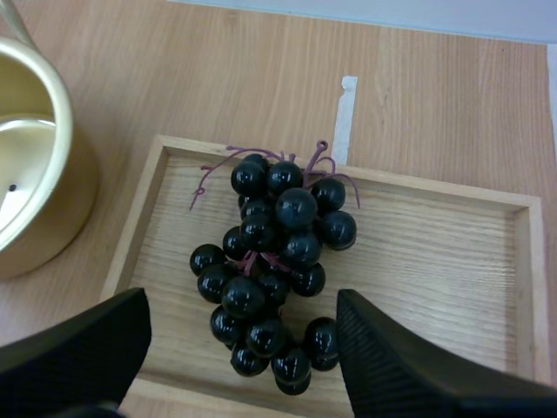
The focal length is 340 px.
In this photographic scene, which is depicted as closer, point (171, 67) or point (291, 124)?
point (291, 124)

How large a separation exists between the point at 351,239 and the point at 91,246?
181mm

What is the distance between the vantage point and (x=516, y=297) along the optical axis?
208 mm

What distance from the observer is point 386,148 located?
0.25 meters

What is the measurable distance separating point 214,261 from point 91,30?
0.833 ft

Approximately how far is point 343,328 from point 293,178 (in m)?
0.10

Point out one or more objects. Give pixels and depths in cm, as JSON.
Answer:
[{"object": "grapes", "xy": [274, 262], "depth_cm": 18.0}]

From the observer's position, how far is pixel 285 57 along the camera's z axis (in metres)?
0.28

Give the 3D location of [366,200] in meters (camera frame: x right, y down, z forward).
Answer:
(0.059, -0.008, 0.232)

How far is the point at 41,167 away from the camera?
0.825 ft

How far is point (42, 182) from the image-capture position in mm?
173

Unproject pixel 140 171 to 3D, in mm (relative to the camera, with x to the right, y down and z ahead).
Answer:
(-106, -30, 254)

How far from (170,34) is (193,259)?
0.21 meters

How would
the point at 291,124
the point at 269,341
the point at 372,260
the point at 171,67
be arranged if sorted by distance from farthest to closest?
1. the point at 171,67
2. the point at 291,124
3. the point at 372,260
4. the point at 269,341

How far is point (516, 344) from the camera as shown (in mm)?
201

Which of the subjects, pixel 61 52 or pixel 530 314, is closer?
pixel 530 314

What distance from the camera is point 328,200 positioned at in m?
0.19

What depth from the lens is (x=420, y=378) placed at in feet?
0.20
